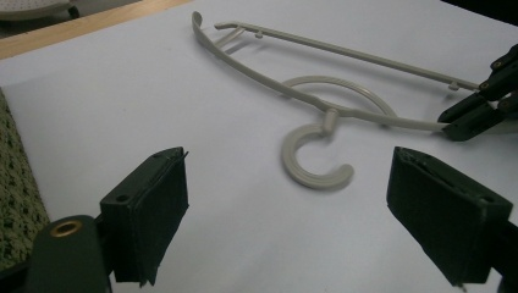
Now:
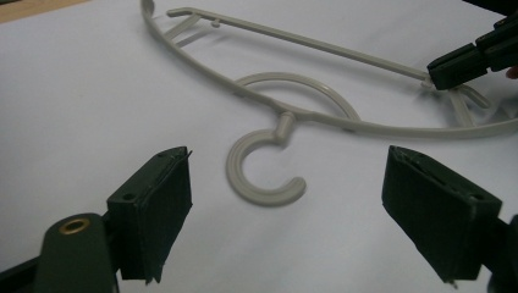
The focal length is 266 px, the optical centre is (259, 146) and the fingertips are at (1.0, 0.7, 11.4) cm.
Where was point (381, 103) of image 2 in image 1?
[415, 102]
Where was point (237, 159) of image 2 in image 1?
[291, 149]
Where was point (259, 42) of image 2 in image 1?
[300, 48]
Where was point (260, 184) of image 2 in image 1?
[314, 171]
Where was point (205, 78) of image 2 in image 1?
[253, 82]
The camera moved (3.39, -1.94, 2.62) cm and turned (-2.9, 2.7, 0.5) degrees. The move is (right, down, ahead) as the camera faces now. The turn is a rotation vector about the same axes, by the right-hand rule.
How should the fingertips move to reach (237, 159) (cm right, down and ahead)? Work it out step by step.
In image 1: (291, 149)
Lens distortion: small
With the camera's turn undone = (291, 149) rotated by (2.9, -2.7, -0.5) degrees = (278, 135)
Disparity in x = 278 − 237 = 41 px
Pixels from centre = 278 − 259 = 19 px
Depth = (focal length × move right − pixels from centre × move ahead) ÷ disparity = (266 × 3.39 − 19 × 2.62) ÷ 41 = (901.74 − 49.78) ÷ 41 = 851.96 ÷ 41 = 20.8 cm
Right of the camera = (x − centre x) × depth ÷ focal length = (237 − 259) × 20.8 ÷ 266 = -1.7 cm
Down from the camera = (y − centre y) × depth ÷ focal length = (159 − 146) × 20.8 ÷ 266 = 1.0 cm
From the fingertips = (right, down, depth) − fingertips = (-1.7, 1.0, 20.8) − (1.0, 0.7, 11.4) = (-2.7, 0.3, 9.4) cm
If I closed now, would that point be between the fingertips? no
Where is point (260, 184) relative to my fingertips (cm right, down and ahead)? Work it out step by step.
In image 1: (314, 171)
Lens distortion: small
With the camera's turn undone = (314, 171) rotated by (2.9, -2.7, -0.5) degrees = (301, 157)
Disparity in x = 301 − 260 = 41 px
Pixels from centre = 301 − 259 = 42 px
Depth = (focal length × move right − pixels from centre × move ahead) ÷ disparity = (266 × 3.39 − 42 × 2.62) ÷ 41 = (901.74 − 110.04) ÷ 41 = 791.7 ÷ 41 = 19.3 cm
Right of the camera = (x − centre x) × depth ÷ focal length = (260 − 259) × 19.3 ÷ 266 = 0.1 cm
Down from the camera = (y − centre y) × depth ÷ focal length = (184 − 146) × 19.3 ÷ 266 = 2.8 cm
From the fingertips = (right, down, depth) − fingertips = (0.1, 2.8, 19.3) − (1.0, 0.7, 11.4) = (-0.9, 2.1, 7.9) cm
If I closed now, would that point be between the fingertips? no
